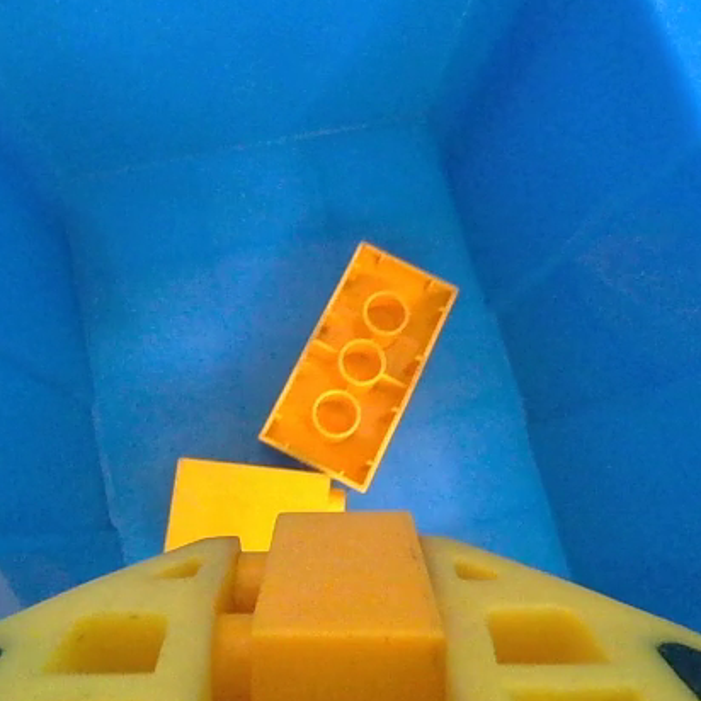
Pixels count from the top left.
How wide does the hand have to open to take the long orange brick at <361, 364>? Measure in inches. about 1.2 inches
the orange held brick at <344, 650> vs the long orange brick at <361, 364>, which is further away the long orange brick
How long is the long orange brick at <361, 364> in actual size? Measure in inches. about 2.4 inches
